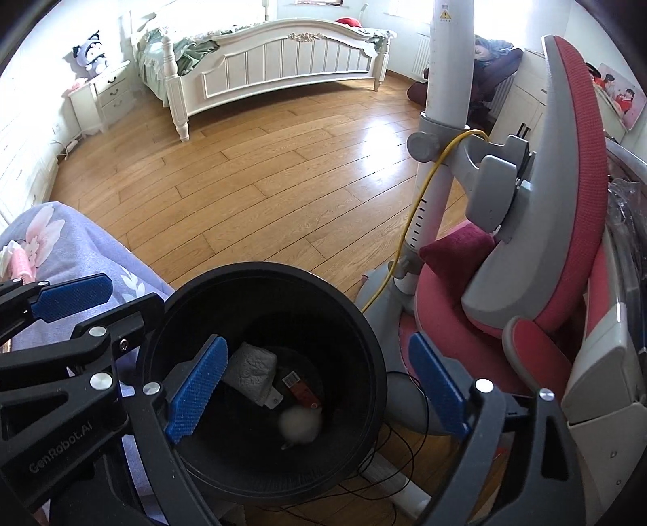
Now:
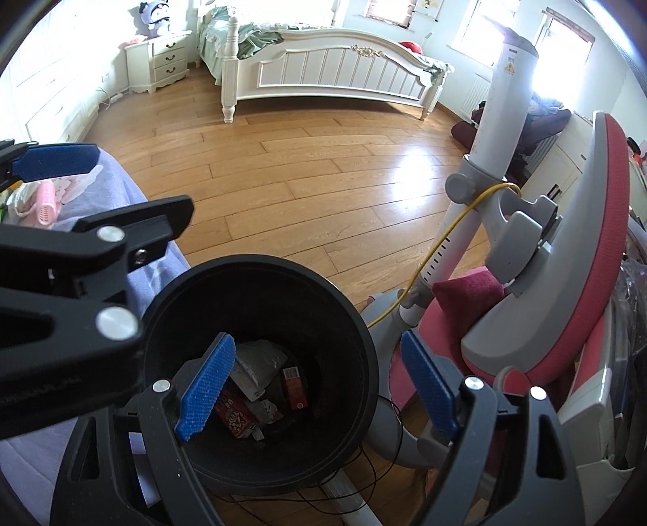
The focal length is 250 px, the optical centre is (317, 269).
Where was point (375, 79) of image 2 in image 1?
[320, 61]
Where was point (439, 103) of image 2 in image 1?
[389, 71]
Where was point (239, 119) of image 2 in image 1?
[195, 134]
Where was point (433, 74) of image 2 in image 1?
[376, 43]
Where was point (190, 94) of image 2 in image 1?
[142, 123]
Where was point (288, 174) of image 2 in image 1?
[255, 176]
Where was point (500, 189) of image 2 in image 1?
[464, 138]
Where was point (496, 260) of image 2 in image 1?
[476, 211]
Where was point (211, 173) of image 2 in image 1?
[179, 194]
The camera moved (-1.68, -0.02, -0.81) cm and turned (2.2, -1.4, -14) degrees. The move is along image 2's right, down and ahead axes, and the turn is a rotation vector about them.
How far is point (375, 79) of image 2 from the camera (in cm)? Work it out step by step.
Match in image 1: (320, 61)
Lens distortion: too large to triangulate
Depth ~ 141.8 cm
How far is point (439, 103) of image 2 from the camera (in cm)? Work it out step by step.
Match in image 1: (389, 71)
Lens distortion: too large to triangulate
Depth ~ 246.4 cm
